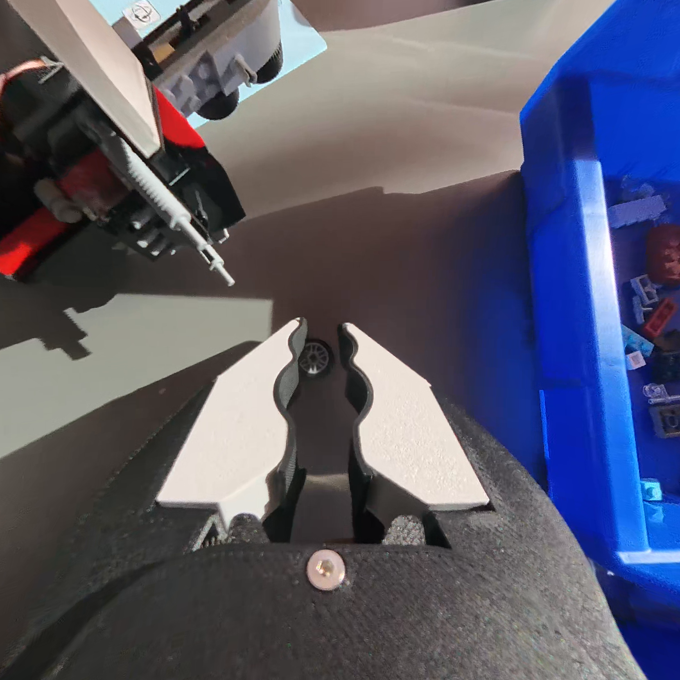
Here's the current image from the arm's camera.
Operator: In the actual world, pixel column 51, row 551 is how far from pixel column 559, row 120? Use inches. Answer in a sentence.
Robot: Pixel column 51, row 551 and pixel column 559, row 120 sit about 11.4 in from each other.
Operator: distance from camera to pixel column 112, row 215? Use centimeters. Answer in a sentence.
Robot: The camera is separated from pixel column 112, row 215 by 9.6 cm.
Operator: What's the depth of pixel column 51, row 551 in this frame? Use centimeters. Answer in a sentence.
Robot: Measured from the camera, pixel column 51, row 551 is 12.8 cm away.
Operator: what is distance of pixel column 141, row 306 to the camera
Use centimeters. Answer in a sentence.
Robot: Looking through the camera, pixel column 141, row 306 is about 15.3 cm away.
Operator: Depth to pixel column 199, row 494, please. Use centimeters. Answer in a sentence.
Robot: From the lens, pixel column 199, row 494 is about 6.2 cm away.
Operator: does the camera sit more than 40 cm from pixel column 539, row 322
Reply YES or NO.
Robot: NO
